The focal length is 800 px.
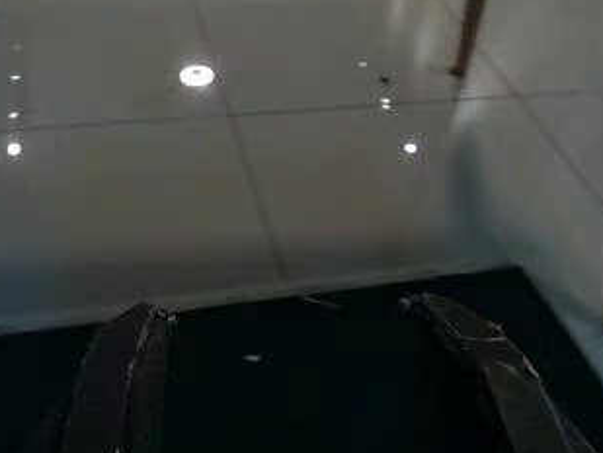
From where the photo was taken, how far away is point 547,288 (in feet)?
3.932

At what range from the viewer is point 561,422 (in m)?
0.085

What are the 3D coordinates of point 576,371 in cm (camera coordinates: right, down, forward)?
(35.9, 19.1, 108.7)

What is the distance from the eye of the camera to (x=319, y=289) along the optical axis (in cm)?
114.7

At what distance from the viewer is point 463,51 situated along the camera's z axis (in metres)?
1.548

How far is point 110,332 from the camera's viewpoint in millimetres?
96

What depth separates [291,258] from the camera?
1.194 meters

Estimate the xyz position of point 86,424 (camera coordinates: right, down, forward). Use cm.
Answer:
(-2.1, 2.0, 7.8)

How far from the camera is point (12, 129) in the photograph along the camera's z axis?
1351 mm

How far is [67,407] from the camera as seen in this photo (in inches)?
3.27

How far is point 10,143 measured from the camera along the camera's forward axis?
1.324 meters
